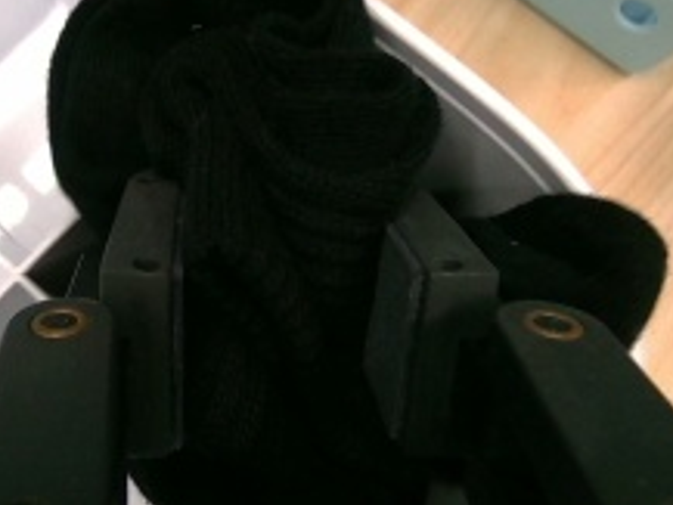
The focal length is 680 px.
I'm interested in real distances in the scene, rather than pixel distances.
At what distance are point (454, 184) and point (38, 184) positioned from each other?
0.107m

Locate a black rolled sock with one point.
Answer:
(265, 100)

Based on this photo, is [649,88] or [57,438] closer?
[57,438]

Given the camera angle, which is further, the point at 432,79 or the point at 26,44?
the point at 26,44

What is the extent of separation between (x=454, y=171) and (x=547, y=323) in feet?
0.096

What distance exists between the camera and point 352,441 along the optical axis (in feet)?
0.301

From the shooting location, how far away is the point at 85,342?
0.209 feet

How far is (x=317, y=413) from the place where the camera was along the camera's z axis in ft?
0.296

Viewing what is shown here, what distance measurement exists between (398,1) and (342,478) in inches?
5.30

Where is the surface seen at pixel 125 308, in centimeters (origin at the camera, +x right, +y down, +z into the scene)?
(-2.3, 0.6, 7.2)

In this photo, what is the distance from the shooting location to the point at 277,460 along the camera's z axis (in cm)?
8.9

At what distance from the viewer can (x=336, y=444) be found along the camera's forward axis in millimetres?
91

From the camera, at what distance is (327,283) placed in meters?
0.087

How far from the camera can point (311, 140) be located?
8.7 cm

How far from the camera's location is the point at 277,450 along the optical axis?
8.8cm

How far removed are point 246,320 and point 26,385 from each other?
0.030 metres

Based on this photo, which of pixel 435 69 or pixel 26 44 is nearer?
pixel 435 69

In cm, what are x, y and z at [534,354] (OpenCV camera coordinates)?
(1.9, 1.0, 6.9)
